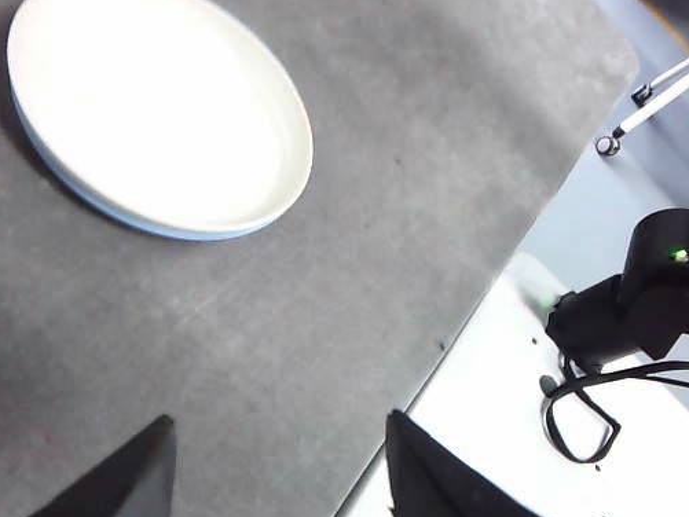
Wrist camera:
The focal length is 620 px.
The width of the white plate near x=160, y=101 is 20.5 centimetres.
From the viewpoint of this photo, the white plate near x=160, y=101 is 43.1 centimetres away.
